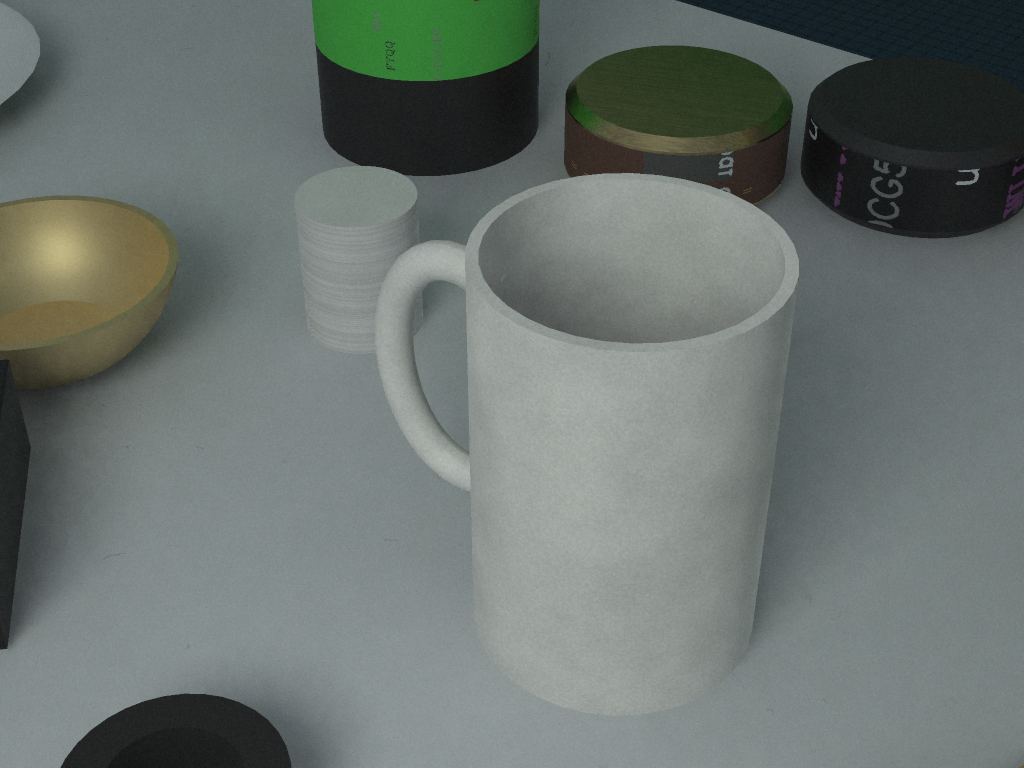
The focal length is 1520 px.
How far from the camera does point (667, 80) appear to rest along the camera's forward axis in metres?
0.574

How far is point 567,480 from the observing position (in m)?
0.331

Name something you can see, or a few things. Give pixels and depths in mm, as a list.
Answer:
- cylinder (352, 249): 470 mm

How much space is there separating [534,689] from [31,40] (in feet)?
1.338

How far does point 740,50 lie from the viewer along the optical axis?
0.678 metres

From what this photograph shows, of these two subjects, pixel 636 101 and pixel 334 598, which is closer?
pixel 334 598

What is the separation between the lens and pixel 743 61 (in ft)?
1.928

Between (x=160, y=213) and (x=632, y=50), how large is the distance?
19.2 cm

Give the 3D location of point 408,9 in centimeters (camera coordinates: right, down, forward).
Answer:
(-3.7, -13.4, 54.7)

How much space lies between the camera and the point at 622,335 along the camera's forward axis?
391 millimetres

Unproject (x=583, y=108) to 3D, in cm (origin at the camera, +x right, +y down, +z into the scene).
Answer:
(2.6, -10.1, 55.8)

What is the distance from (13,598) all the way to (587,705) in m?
0.156

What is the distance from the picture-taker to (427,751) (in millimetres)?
364

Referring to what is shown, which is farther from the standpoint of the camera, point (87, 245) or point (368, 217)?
point (87, 245)

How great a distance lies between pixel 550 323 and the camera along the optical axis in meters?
0.383

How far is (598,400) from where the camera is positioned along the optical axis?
12.42 inches

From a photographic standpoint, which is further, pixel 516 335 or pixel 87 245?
pixel 87 245

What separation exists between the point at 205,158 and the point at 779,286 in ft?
1.056
